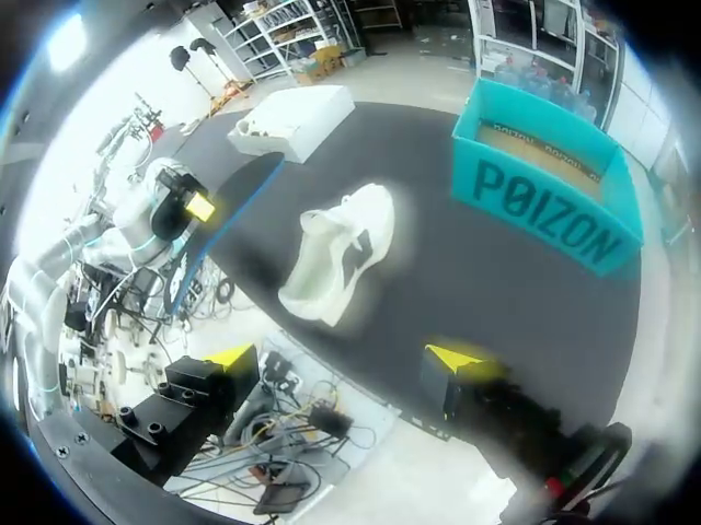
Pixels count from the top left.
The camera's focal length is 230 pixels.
> From where the camera stands, is the point at (390, 420) or the point at (467, 94) closer?
a. the point at (390, 420) b. the point at (467, 94)
a.
> From where the camera stands, is the point at (308, 444) or the point at (149, 296) closer?
a. the point at (149, 296) b. the point at (308, 444)
b.
> From where the camera stands, is the point at (392, 245) or the point at (344, 378) closer?
a. the point at (344, 378) b. the point at (392, 245)
b.
> Any idea how far the point at (344, 378) is from the point at (308, 444)?
a. 38.4 cm b. 77.0 cm c. 308.7 cm d. 154.1 cm
a.
> Has the point at (399, 312) got more than 50 cm of space between it and the camera?
a. No b. Yes
a.
> I want to know how far the point at (467, 94) is from the point at (149, 296).
a. 869.4 cm b. 352.3 cm c. 224.2 cm d. 553.4 cm
b.
